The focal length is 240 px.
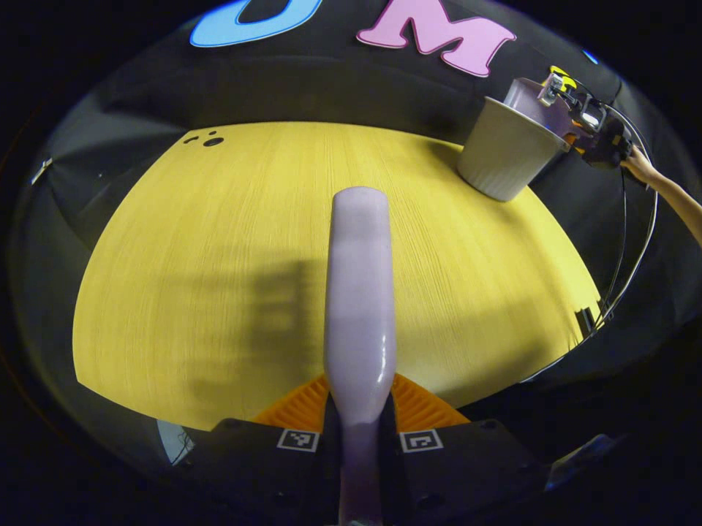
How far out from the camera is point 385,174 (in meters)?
0.41

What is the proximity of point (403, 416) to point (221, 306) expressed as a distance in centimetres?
22.5

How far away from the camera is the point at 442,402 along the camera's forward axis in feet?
0.30

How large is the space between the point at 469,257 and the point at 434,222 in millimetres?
85

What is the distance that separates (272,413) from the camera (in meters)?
0.08

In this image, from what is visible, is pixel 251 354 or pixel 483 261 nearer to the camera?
pixel 251 354

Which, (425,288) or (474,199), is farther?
(474,199)

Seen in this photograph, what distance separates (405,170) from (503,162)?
0.21 meters

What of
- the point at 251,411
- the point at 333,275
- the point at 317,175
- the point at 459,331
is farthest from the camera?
the point at 317,175

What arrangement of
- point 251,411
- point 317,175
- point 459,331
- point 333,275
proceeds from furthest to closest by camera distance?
point 317,175 > point 459,331 > point 251,411 > point 333,275

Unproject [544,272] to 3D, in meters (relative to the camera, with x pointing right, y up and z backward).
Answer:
(0.375, -0.021, -0.335)

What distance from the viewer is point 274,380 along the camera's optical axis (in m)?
0.19

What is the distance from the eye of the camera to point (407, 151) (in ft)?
1.60

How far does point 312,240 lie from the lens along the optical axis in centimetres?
29.6

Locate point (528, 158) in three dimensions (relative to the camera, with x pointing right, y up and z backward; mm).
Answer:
(350, 238, -313)

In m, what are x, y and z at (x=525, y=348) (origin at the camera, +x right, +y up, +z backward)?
(0.251, -0.141, -0.242)

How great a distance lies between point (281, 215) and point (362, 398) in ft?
0.94

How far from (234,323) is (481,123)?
58.9cm

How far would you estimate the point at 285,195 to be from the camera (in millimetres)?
339

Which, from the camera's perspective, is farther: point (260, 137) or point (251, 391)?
point (260, 137)

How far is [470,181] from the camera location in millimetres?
442

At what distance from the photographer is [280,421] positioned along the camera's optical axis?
7.8cm

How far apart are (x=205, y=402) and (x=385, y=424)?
0.20m
